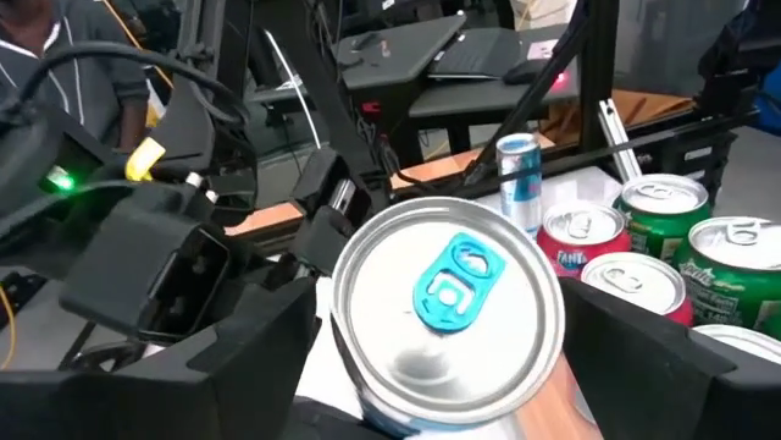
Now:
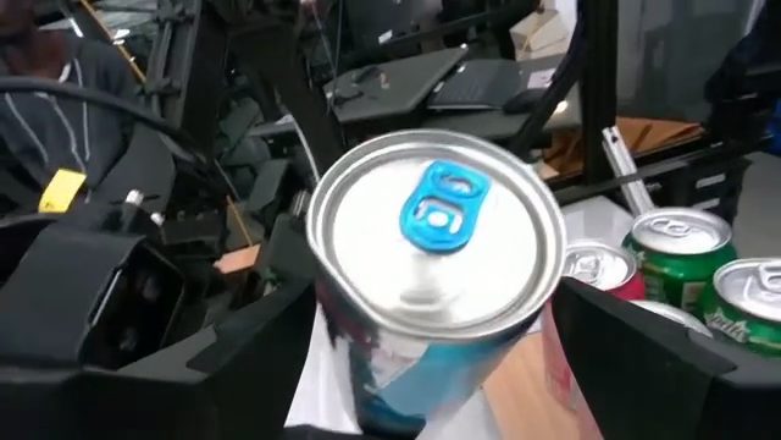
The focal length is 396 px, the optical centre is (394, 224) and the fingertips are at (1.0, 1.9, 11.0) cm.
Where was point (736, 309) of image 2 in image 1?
[705, 259]
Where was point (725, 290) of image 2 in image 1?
[698, 243]
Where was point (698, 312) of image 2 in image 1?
[674, 263]
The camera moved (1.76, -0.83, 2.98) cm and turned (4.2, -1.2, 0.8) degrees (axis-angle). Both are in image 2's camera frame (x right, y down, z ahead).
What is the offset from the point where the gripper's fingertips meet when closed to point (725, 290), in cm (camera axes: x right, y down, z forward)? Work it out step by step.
Match in image 1: (698, 243)
Lens distortion: small
Corrected for the turn = (698, 243) rotated by (-4.2, 1.2, -0.8) degrees = (714, 268)
Disparity in y = 268 - 290 = -22 px
Pixels from centre = 268 - 224 = 44 px
Depth = (focal length · move down - pixels from centre · move ahead) / disparity = (396 · (-0.83) - 44 · 2.98) / (-22) = (-328.68 - 131.12) / (-22) = -459.8 / (-22) = 20.9 cm
Right of the camera ≈ 17.7 cm
Down from the camera ≈ 3.5 cm
From the fingertips = (right, down, depth) - fingertips = (17.7, 3.5, 20.9) - (1.0, 1.9, 11.0) = (16.7, 1.6, 9.9) cm
Between the fingers? no
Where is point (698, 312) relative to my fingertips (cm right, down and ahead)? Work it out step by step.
Match in image 1: (674, 263)
Lens distortion: small
Corrected for the turn = (674, 263) rotated by (-4.2, 1.2, -0.8) degrees = (690, 289)
Disparity in y = 289 - 312 = -23 px
Pixels from centre = 289 - 224 = 65 px
Depth = (focal length · move down - pixels from centre · move ahead) / disparity = (396 · (-0.83) - 65 · 2.98) / (-23) = (-328.68 - 193.7) / (-23) = -522.38 / (-23) = 22.7 cm
Right of the camera ≈ 17.7 cm
Down from the camera ≈ 5.1 cm
From the fingertips = (right, down, depth) - fingertips = (17.7, 5.1, 22.7) - (1.0, 1.9, 11.0) = (16.7, 3.2, 11.7) cm
Between the fingers? no
